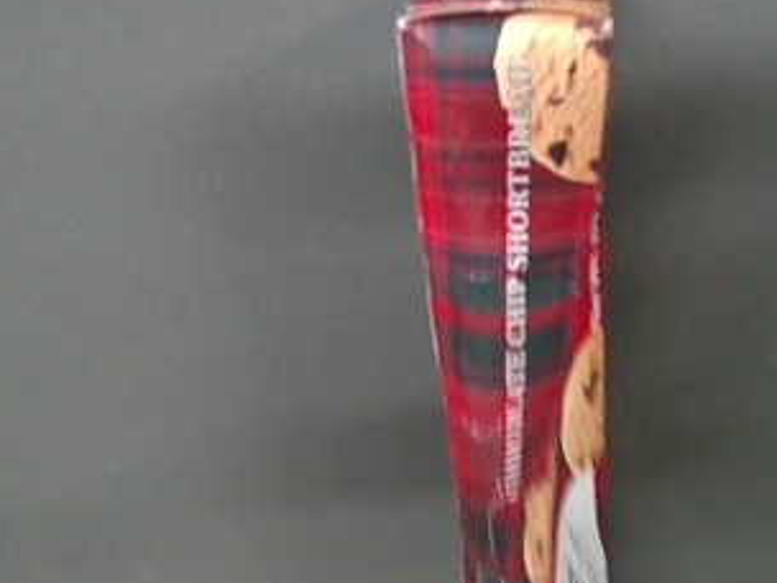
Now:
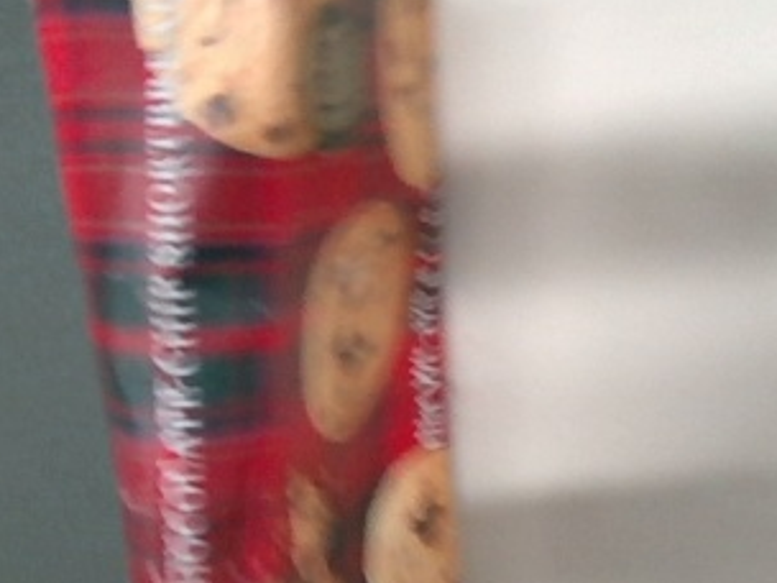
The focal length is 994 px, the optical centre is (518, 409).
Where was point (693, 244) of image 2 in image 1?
out of view
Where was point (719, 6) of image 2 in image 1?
out of view
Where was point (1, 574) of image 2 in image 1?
out of view
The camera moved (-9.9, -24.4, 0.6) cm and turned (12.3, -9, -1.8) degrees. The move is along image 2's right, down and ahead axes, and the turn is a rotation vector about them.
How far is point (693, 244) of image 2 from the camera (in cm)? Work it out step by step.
Match in image 1: out of view, so can't triangulate
Depth ≈ 22.5 cm
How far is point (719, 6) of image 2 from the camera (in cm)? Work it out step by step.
Match in image 1: out of view, so can't triangulate
Depth ≈ 20.9 cm
